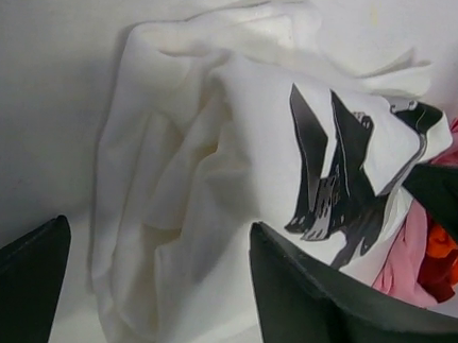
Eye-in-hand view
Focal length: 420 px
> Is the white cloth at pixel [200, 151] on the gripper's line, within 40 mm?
yes
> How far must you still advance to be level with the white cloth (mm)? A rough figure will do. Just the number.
20
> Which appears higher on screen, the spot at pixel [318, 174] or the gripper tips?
the spot at pixel [318, 174]
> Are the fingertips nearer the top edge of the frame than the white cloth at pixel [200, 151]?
no
